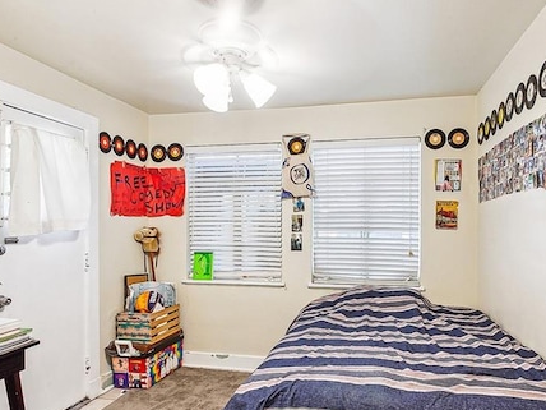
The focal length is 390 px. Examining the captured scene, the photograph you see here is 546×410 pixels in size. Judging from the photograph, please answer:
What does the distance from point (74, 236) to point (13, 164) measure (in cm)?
73

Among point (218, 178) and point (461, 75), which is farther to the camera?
point (218, 178)

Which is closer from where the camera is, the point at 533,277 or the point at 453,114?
the point at 533,277

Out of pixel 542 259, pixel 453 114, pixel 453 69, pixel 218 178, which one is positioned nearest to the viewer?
pixel 542 259

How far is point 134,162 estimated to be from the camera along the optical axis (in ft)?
12.9

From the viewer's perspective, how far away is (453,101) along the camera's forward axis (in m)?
3.40

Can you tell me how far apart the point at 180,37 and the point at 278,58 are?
633 mm

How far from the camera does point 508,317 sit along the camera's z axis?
240cm

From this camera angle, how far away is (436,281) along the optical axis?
11.0ft

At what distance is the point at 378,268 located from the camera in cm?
354

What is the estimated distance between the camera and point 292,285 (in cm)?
370

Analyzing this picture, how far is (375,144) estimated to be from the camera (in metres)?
3.58

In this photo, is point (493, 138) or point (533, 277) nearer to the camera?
point (533, 277)

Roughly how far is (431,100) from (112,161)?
2.88 meters

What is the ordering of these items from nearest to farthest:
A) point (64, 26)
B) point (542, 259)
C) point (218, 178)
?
point (542, 259), point (64, 26), point (218, 178)

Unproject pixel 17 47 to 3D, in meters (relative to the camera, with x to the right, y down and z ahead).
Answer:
(-1.61, -0.99, 2.68)

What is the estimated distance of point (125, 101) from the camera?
148 inches

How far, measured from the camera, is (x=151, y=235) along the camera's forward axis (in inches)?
153

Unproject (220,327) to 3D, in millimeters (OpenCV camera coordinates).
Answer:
(-516, 1221, 3860)

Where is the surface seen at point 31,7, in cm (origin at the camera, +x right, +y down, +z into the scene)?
(-123, -101, 217)

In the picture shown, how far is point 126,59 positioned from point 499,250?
288 centimetres

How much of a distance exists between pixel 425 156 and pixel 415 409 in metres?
2.47

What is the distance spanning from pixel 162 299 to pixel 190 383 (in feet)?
2.64
